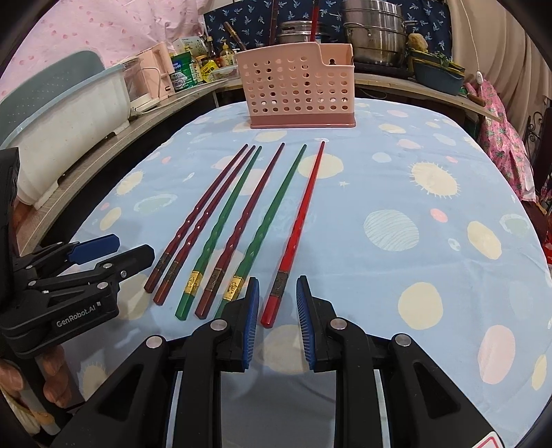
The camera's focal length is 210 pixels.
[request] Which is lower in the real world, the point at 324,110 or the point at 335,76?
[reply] the point at 324,110
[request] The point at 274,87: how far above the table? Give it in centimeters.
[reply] approx. 7.3 cm
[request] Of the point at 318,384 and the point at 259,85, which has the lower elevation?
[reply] the point at 318,384
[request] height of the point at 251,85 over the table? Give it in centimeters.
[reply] approx. 8.2 cm
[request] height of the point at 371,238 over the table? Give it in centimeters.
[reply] approx. 0.0 cm
